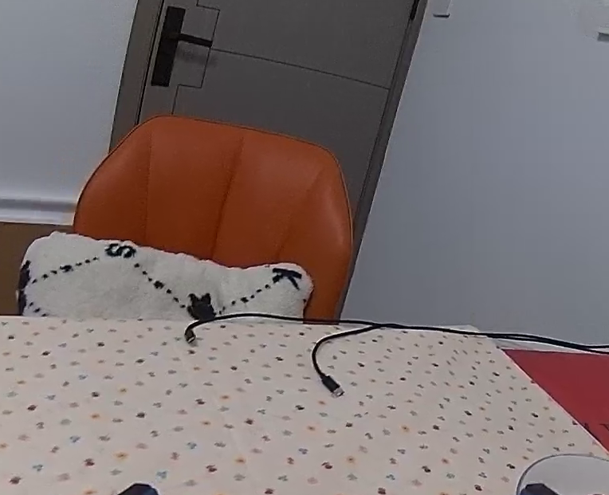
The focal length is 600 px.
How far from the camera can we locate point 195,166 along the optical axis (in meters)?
1.038

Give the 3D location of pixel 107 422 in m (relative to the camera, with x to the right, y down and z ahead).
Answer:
(-0.154, 0.130, 0.426)

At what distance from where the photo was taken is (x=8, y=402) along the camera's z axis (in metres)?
0.417

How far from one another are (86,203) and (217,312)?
0.297m

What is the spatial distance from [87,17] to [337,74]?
0.798 metres

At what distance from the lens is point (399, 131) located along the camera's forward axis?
194.1cm

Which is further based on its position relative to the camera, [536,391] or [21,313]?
[21,313]

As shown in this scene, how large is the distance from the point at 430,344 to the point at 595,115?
81.5cm

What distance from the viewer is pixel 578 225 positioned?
1212mm

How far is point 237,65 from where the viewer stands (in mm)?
1742

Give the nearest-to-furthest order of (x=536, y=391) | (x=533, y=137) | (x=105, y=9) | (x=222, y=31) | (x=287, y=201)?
1. (x=536, y=391)
2. (x=287, y=201)
3. (x=533, y=137)
4. (x=105, y=9)
5. (x=222, y=31)

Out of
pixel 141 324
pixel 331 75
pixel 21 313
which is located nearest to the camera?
pixel 141 324

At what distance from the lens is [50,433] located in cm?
39.5

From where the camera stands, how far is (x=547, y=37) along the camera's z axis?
1.345 meters

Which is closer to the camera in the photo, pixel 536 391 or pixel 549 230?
pixel 536 391

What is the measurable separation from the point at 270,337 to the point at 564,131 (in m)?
0.978

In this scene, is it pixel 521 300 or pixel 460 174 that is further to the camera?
pixel 460 174

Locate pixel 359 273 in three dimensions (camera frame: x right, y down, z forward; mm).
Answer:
(194, 89, 2078)

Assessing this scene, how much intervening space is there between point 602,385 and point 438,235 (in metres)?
0.992

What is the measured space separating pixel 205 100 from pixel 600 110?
1.105m

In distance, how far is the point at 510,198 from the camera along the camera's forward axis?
1429mm

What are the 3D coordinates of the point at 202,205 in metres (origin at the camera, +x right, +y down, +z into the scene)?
(-0.181, -0.078, 1.045)

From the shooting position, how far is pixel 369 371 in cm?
60.3
